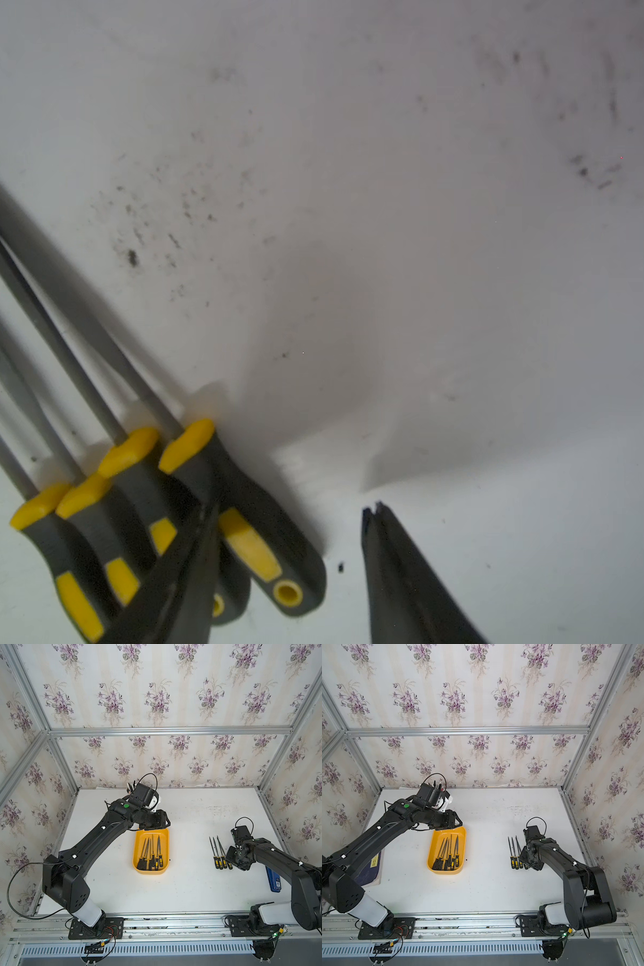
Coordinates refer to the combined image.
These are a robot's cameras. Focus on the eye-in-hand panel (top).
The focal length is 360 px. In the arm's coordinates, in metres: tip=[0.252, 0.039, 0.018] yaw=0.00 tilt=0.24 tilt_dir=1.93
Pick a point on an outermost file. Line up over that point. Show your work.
Outermost file: at (252, 540)
Where the gripper would land: (286, 519)
Offset right in the picture ≈ -0.009 m
Offset up in the picture ≈ -0.003 m
Picture right, in the arm's axes = (cos(yaw), sin(yaw)) = (cos(0.00), sin(0.00)) = (1.000, 0.000)
Picture up, in the arm's axes = (-sin(yaw), cos(yaw)) = (0.000, 1.000)
Move = offset right * picture right + offset up * picture up = -0.009 * (1.000, 0.000) + (-0.003) * (0.000, 1.000) = (-0.009, -0.003) m
Goal = tip + move = (0.252, 0.039) + (-0.009, -0.003) = (0.243, 0.036) m
Distance to move = sqrt((-0.009)^2 + (-0.003)^2) = 0.009 m
Already lined up (within 0.02 m)? 0.009 < 0.02, so yes
